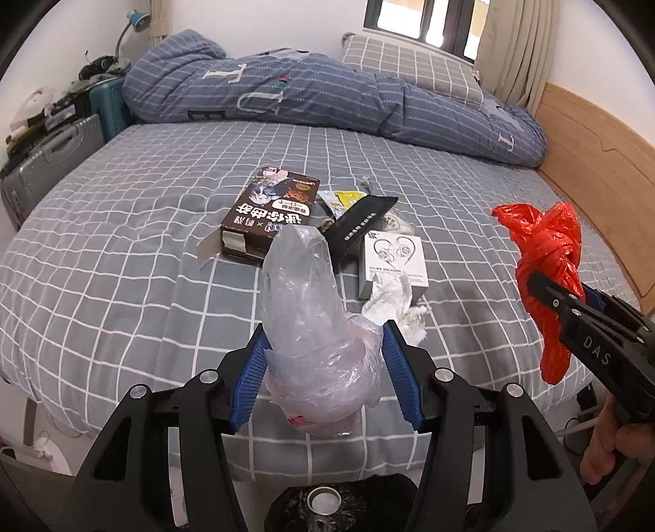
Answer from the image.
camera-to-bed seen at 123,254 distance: 254 millimeters.
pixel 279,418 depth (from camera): 173 millimeters.
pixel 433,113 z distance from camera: 682 millimeters.
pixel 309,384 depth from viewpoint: 84 millimeters.
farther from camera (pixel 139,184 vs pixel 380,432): Pixel 139,184.
